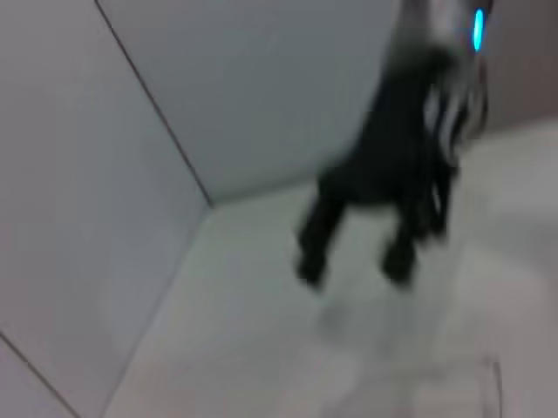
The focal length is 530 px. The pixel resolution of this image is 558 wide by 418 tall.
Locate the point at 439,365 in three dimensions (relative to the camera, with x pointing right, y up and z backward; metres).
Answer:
(0.133, -0.124, -0.429)

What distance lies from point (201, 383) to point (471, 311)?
260 millimetres

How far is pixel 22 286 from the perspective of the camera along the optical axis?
1.581 feet

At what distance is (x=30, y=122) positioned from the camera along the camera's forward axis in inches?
20.66

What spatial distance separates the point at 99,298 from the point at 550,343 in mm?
422

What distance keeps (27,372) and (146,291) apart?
0.18 metres

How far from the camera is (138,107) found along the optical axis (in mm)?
680

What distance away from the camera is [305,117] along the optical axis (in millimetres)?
692

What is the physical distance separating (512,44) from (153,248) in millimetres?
471

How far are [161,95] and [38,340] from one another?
354 mm

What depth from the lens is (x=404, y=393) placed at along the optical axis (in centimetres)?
42.3

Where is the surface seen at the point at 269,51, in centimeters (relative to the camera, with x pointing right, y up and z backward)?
(-0.4, 19.5, -65.0)

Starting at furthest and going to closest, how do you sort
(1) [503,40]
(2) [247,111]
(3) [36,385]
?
(2) [247,111] > (1) [503,40] > (3) [36,385]

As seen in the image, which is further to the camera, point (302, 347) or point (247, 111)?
point (247, 111)

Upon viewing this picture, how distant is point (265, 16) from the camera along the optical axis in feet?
2.06

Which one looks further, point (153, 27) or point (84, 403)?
point (153, 27)

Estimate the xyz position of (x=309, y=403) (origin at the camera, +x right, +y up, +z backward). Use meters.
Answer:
(0.031, -0.163, -0.452)

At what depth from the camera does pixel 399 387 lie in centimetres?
42.9

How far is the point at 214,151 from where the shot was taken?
0.74 m

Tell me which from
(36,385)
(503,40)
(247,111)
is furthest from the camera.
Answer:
(247,111)

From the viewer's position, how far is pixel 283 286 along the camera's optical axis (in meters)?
0.58

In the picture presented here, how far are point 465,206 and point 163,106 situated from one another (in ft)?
1.33
